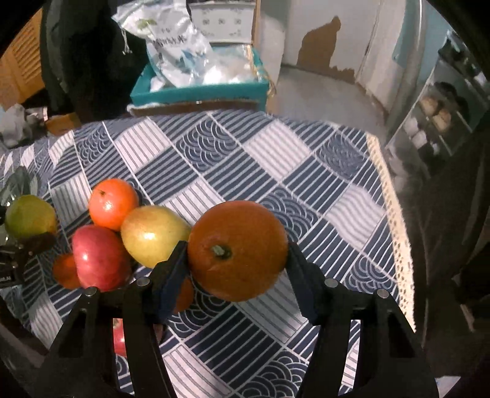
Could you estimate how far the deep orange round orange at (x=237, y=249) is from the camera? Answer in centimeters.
9.4
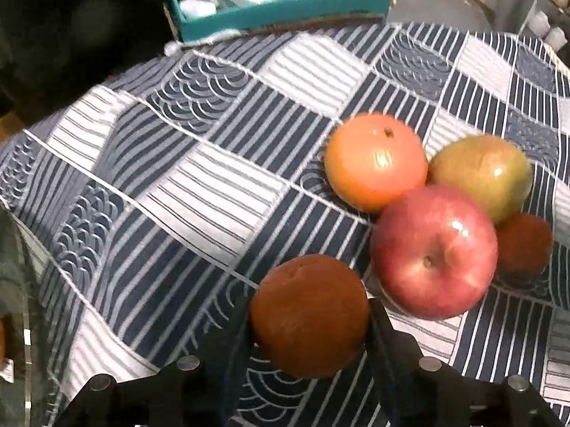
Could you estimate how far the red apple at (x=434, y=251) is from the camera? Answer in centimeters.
13.5
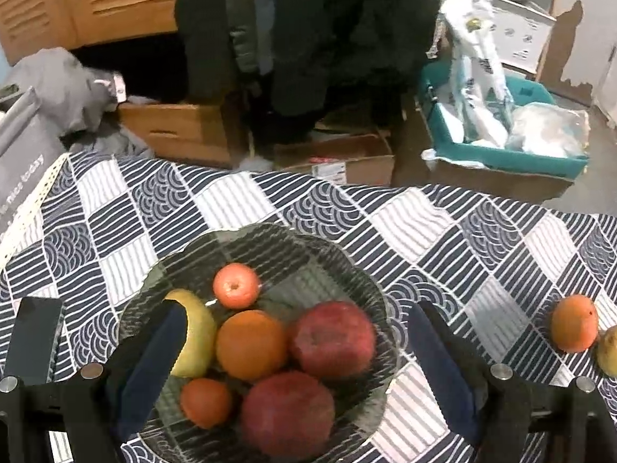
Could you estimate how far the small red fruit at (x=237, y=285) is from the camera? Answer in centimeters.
29.6
